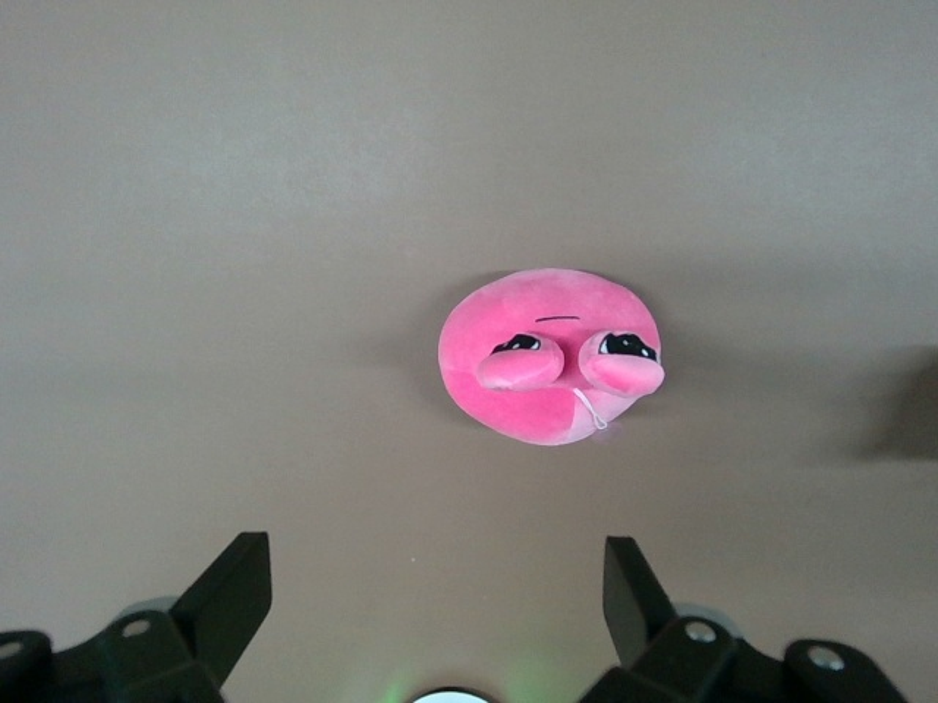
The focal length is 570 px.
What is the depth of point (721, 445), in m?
0.577
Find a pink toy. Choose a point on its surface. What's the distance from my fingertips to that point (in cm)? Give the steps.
Where the fingertips would meet: pixel (437, 572), depth ≈ 16.4 cm
Pink toy: pixel (548, 352), depth ≈ 38.7 cm
Ahead = object depth − fingertip depth = 38.7 − 16.4 = 22.3 cm
Right of the fingertips ≈ 6.2 cm
Down from the fingertips ≈ -6.6 cm
Distance = √(ahead² + right² + down²) = √(22.3² + 6.2² + (-6.6)²) = 24.1 cm
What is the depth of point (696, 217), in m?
0.526
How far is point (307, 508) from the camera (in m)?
0.627
